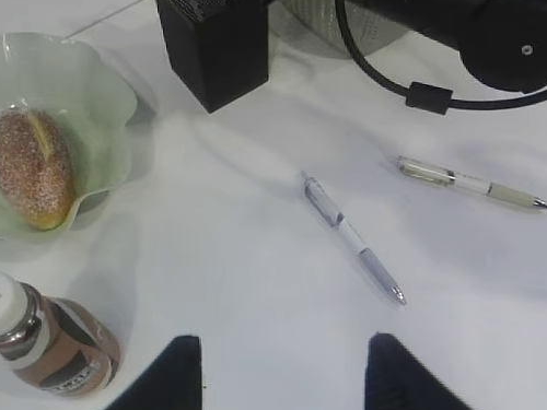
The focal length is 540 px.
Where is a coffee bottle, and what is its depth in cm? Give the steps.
Position in the image: (50, 341)
Edge pixels: (18, 376), (50, 297)
Size in pixels = √((50 − 18)² + (376 − 297)²) = 85 px
Real size ≈ 5.4 cm
Depth = focal length × real size ÷ size in pixels = 540 × 5.4 ÷ 85 = 34.3 cm
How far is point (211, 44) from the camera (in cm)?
45.4
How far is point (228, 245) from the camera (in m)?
0.464
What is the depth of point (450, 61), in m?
0.555
